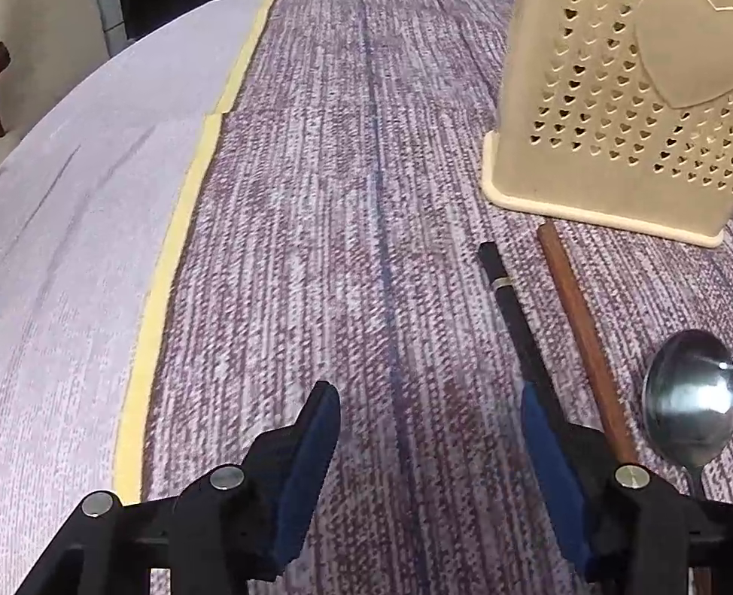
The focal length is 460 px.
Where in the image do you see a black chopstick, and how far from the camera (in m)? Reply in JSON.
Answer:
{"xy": [517, 309], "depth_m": 0.162}

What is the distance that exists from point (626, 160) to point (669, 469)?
0.124 m

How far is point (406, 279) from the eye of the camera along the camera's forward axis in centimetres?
17.5

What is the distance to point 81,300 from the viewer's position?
170mm

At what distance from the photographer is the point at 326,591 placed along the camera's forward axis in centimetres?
11.1

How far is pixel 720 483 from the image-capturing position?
0.118 m

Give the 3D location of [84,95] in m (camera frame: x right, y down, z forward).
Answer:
(-0.220, -0.146, 0.279)

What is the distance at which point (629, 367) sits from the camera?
148 millimetres

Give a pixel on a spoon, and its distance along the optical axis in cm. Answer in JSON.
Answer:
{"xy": [691, 399], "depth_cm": 12.0}

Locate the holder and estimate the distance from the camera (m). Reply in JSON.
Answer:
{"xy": [664, 61], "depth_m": 0.122}

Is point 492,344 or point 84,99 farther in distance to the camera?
point 84,99

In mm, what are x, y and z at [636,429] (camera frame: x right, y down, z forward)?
(91, 47, 134)

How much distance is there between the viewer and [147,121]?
9.69 inches

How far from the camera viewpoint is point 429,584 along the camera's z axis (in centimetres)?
11.1

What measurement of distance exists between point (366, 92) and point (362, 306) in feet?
0.505

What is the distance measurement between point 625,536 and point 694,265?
173 millimetres

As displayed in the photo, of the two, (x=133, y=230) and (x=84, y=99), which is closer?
(x=133, y=230)

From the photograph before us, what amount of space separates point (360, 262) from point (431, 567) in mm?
113

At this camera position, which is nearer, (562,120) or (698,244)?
(562,120)

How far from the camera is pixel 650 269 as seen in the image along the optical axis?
176 millimetres
